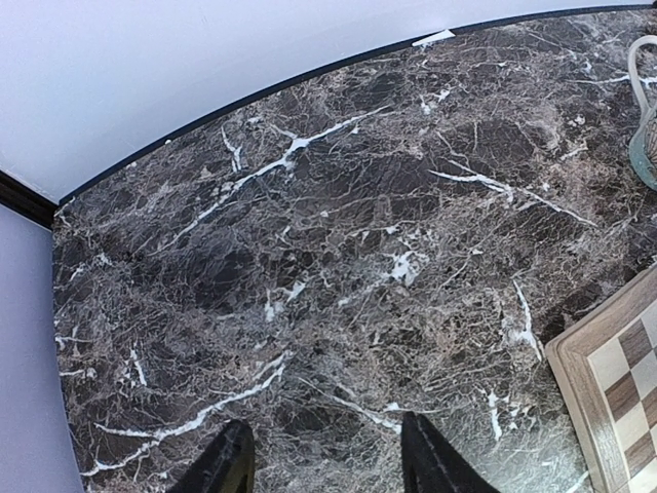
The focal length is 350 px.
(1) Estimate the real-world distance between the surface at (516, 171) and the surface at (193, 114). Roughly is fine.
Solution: Straight line: 37 centimeters.
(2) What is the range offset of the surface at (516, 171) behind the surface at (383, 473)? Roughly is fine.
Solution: Around 6 centimeters, I think.
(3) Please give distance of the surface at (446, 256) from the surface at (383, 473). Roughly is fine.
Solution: Best guess: 18 centimeters.
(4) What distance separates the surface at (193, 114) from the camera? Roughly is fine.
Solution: I'd estimate 40 centimeters.
